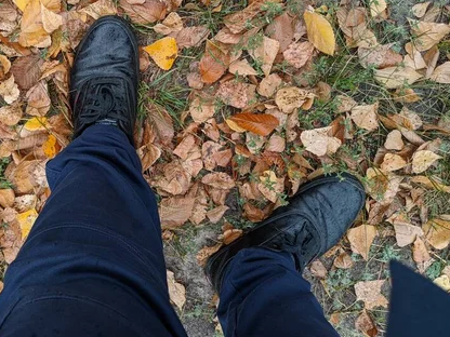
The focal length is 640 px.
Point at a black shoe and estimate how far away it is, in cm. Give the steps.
Location: (300, 224)
Endpoints: (207, 274), (364, 190)
Apparent size = sqrt((364 - 207)^2 + (274 - 190)^2) = 178 px
Actual size: about 28.1 cm
Distance = focal length * actual size / apparent size = 640 * 28.1 / 178 = 101.0 cm
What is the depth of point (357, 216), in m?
1.020
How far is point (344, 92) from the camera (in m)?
1.000
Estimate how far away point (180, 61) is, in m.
1.017
